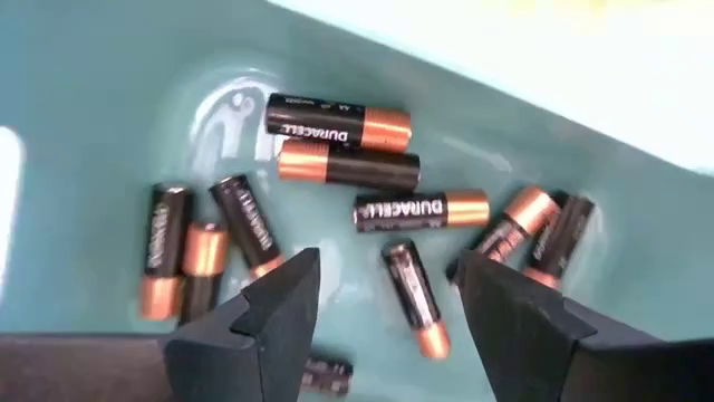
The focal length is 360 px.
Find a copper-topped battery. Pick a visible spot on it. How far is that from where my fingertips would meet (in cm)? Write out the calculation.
Where the fingertips would meet: at (393, 268), depth ~ 11.0 cm
Copper-topped battery: at (452, 208), depth ~ 12.3 cm
Ahead = object depth - fingertip depth = 12.3 - 11.0 = 1.3 cm
Right of the fingertips ~ 2.1 cm
Down from the fingertips ~ -1.8 cm
Total distance = sqrt(ahead**2 + right**2 + down**2) = sqrt(1.3**2 + 2.1**2 + (-1.8)**2) = 3.1 cm
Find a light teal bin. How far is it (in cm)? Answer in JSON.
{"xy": [140, 79], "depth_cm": 10.2}
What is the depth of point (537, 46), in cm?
12.7
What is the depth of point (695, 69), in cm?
13.5
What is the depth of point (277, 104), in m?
0.111
